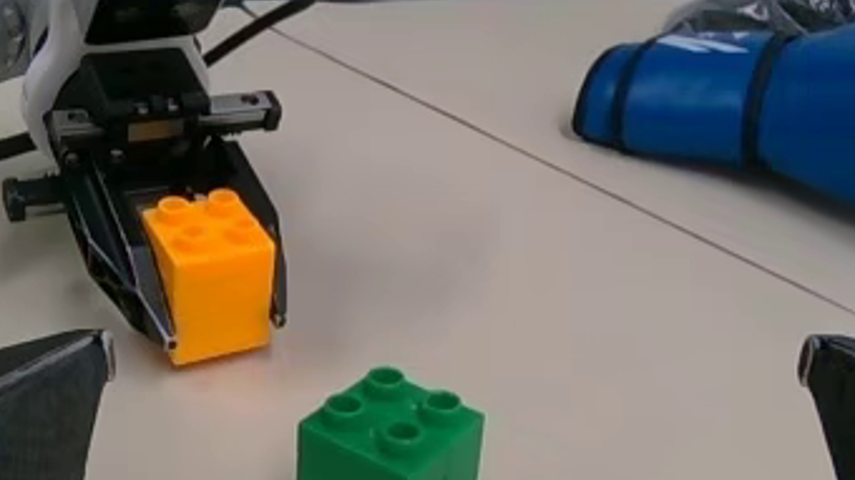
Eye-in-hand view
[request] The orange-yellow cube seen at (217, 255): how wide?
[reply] around 3.3 cm
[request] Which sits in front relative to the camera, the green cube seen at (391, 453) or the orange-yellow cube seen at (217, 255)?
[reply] the green cube
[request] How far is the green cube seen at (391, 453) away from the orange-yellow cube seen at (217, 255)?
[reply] around 10.4 cm
